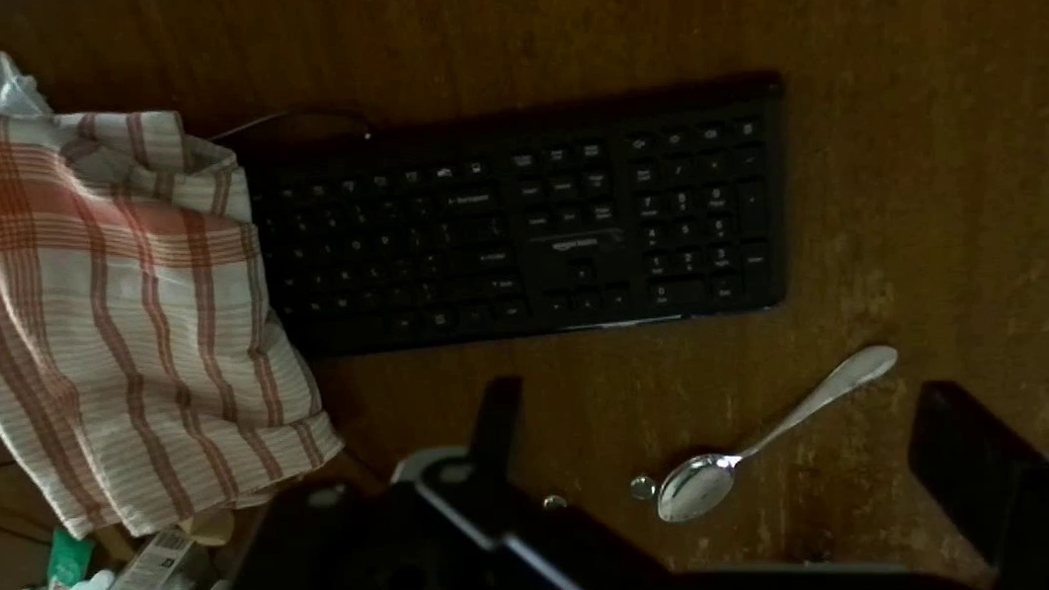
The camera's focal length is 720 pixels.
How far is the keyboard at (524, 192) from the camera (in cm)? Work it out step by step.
True size ~ 13.4 cm
Edges: (512, 114), (546, 332)
Apparent size = sqrt((546 - 512)**2 + (332 - 114)**2) = 221 px
Distance from the camera = focal length * true size / apparent size = 720 * 13.4 / 221 = 43.7 cm
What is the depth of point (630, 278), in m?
0.435
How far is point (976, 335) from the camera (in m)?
0.449
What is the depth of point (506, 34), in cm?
39.3
